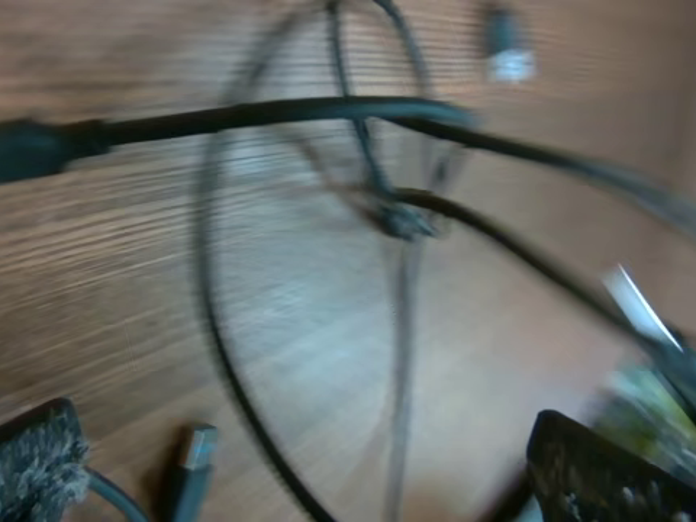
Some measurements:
Q: Quick one: depth of the spot at pixel (485,287)?
A: 301 millimetres
Q: depth check: the spot at pixel (440,213) beyond the spot at pixel (215,250)? Return a boolean.
A: true
Q: Is the spot at pixel (36,392) out past 200 millimetres from the camera? Return a boolean.
A: false
Q: How far does the spot at pixel (261,155) lie from the point of view of this shot?
A: 149 millimetres
Q: Please tell me the depth of the spot at pixel (176,431) as seen from the camera.
A: 149 millimetres
Q: how about the spot at pixel (87,99), is it farther than 50 millimetres from the camera
Return a boolean.
A: true
